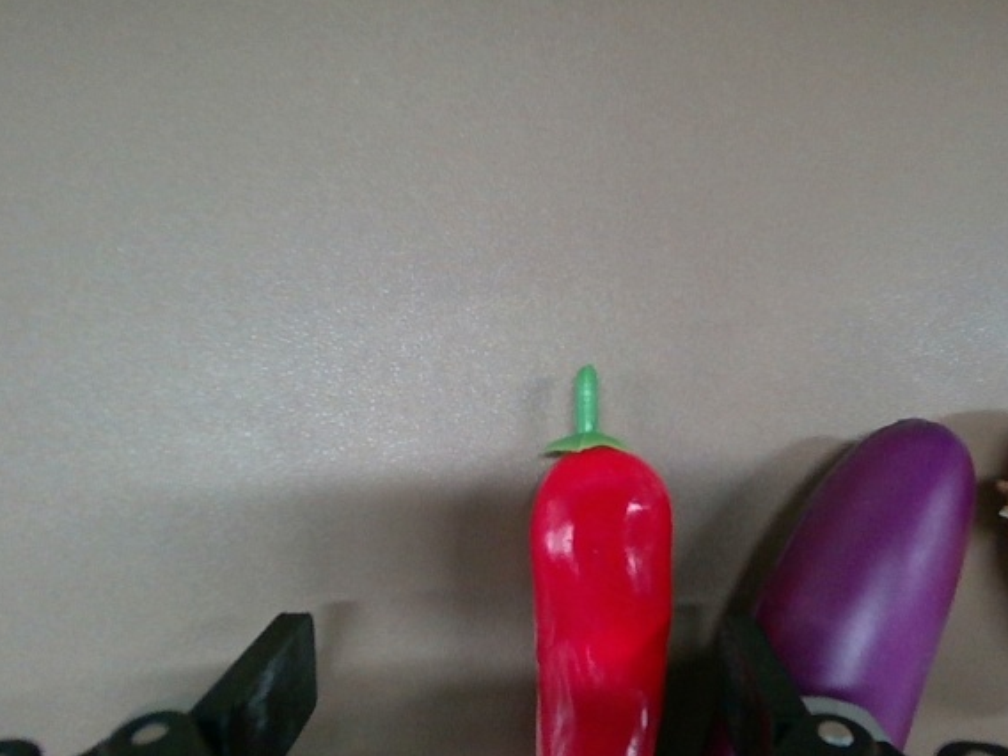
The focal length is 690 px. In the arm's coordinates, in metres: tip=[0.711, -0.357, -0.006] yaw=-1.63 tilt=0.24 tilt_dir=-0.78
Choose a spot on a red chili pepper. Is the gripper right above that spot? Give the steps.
Red chili pepper: pixel (602, 611)
Spot straight below the gripper: (519, 629)
Gap right in the picture ≈ 0.015 m
Gap up in the picture ≈ 0.009 m
Picture right, in the arm's axes = (cos(yaw), sin(yaw)) = (cos(-1.63), sin(-1.63)) = (-0.059, -0.998)
Picture up, in the arm's axes = (-sin(yaw), cos(yaw)) = (0.998, -0.059)
Move = gap right × picture right + gap up × picture up = 0.015 × (-0.059, -0.998) + 0.009 × (0.998, -0.059) = (0.008, -0.016) m
Goal = tip + move = (0.711, -0.357) + (0.008, -0.016) = (0.719, -0.373) m
Length of the move = √(0.008² + (-0.016)²) = 0.018 m
Lined up (within 0.02 m)? 0.018 < 0.02, so yes
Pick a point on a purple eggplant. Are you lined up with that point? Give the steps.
Purple eggplant: pixel (870, 582)
Spot straight below the gripper: (519, 629)
Gap right in the picture ≈ 0.072 m
Gap up in the picture ≈ 0.013 m
Picture right, in the arm's axes = (cos(yaw), sin(yaw)) = (cos(-1.63), sin(-1.63)) = (-0.059, -0.998)
Picture up, in the arm's axes = (-sin(yaw), cos(yaw)) = (0.998, -0.059)
Move = gap right × picture right + gap up × picture up = 0.072 × (-0.059, -0.998) + 0.013 × (0.998, -0.059) = (0.009, -0.073) m
Goal = tip + move = (0.711, -0.357) + (0.009, -0.073) = (0.720, -0.430) m
Length of the move = √(0.009² + (-0.073)²) = 0.074 m
Lined up (within 0.02 m)? 0.074 ≥ 0.02, so no
